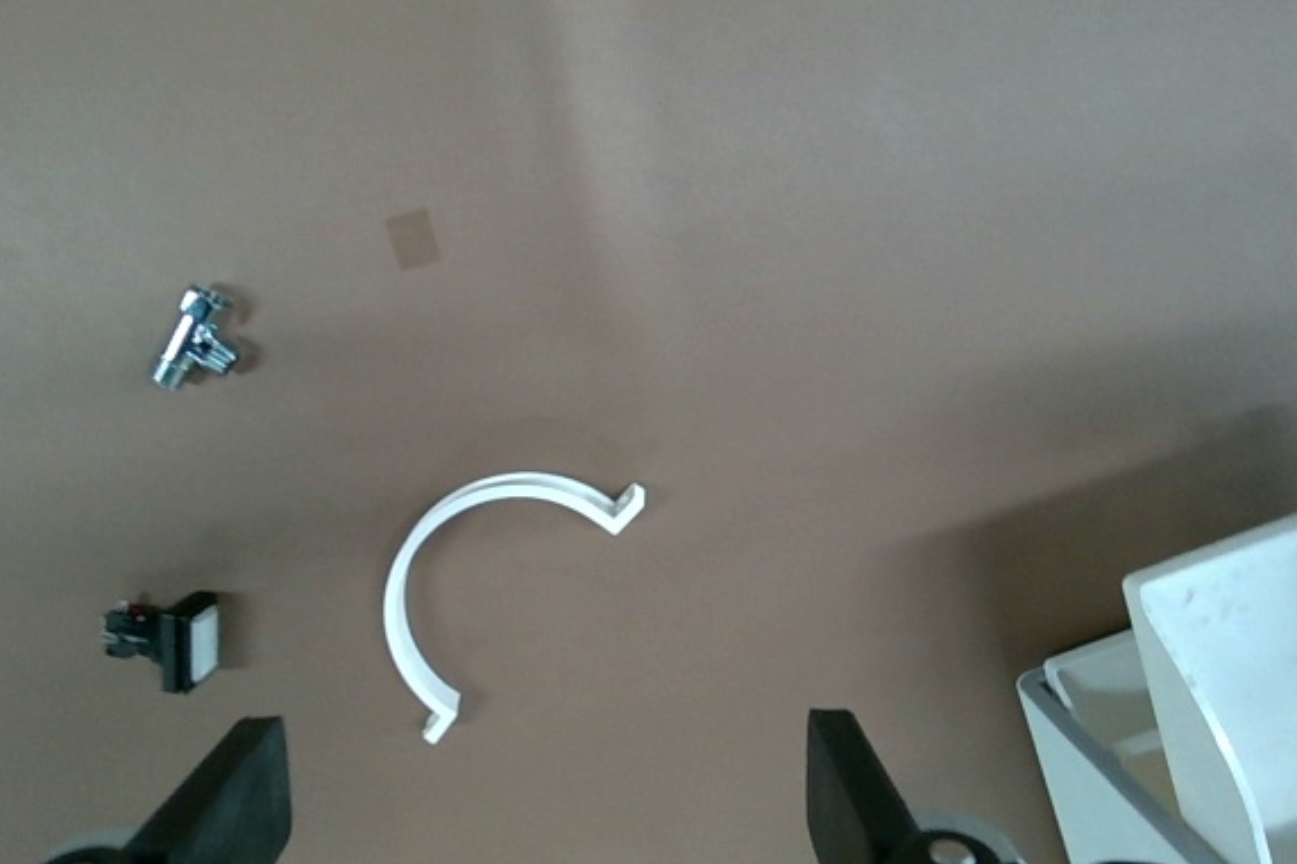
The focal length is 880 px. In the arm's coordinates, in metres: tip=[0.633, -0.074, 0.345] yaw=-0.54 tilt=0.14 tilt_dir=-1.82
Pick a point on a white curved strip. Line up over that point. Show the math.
White curved strip: at (563, 490)
Spot straight below the gripper: (565, 373)
Offset right in the picture ≈ -0.003 m
Offset up in the picture ≈ -0.066 m
Picture right, in the arm's axes = (cos(yaw), sin(yaw)) = (cos(-0.54), sin(-0.54)) = (0.858, -0.514)
Picture up, in the arm's axes = (-sin(yaw), cos(yaw)) = (0.514, 0.858)
Move = offset right × picture right + offset up × picture up = -0.003 × (0.858, -0.514) + (-0.066) × (0.514, 0.858) = (-0.036, -0.055) m
Goal = tip + move = (0.633, -0.074) + (-0.036, -0.055) = (0.597, -0.129) m
Length of the move = √((-0.036)² + (-0.055)²) = 0.066 m
Lined up to begin with (within 0.02 m)? 0.066 ≥ 0.02, so no
